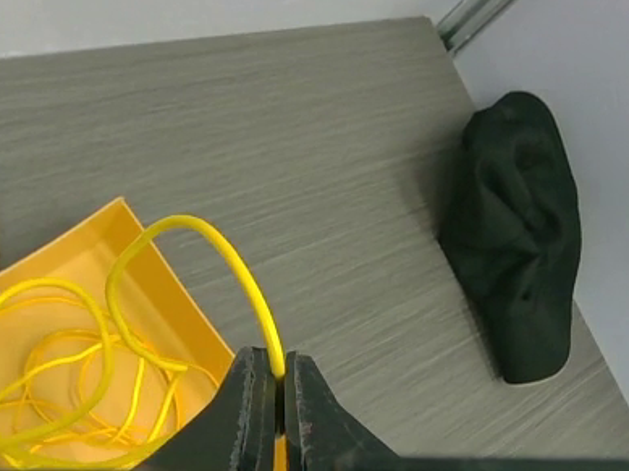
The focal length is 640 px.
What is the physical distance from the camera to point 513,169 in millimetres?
550

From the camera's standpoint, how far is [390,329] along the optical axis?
519mm

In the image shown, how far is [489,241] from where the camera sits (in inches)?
21.54

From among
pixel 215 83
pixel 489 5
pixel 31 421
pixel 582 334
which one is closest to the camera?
pixel 31 421

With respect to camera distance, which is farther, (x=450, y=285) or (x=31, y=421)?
(x=450, y=285)

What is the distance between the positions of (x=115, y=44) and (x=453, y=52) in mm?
402

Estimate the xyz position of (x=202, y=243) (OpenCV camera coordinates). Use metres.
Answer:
(-0.082, 0.006, 0.467)

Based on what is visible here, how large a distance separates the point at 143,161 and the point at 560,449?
434 millimetres

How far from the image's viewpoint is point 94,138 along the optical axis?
1.498 feet

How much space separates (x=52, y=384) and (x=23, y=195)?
0.13 metres

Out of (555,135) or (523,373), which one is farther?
(555,135)

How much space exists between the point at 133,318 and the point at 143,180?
0.10 m

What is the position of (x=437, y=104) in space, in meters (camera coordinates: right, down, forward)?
(0.123, -0.131, 0.656)

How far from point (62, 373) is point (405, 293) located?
0.28 metres

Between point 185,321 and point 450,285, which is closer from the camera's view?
point 185,321

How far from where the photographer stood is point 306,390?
0.11 m

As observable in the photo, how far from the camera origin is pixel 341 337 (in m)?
0.49

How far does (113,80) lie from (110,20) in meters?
0.04

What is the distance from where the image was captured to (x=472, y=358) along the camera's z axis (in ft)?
1.81

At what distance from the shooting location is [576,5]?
25.01 inches

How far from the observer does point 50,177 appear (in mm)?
430

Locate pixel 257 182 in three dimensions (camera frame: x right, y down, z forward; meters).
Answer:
(-0.045, -0.042, 0.511)

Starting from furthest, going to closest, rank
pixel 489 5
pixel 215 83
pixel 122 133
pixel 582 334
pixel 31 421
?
pixel 489 5 → pixel 582 334 → pixel 215 83 → pixel 122 133 → pixel 31 421
